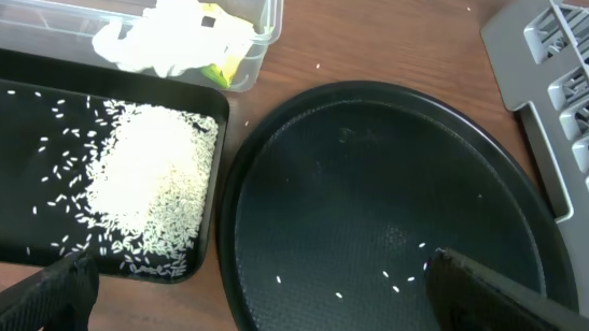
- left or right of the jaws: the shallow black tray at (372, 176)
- right
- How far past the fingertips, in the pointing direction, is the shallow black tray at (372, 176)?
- 25.6 cm
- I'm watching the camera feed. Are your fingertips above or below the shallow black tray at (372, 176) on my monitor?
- below
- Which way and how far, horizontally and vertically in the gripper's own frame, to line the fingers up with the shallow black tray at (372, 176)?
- right: 11.9 cm; down: 12.7 cm
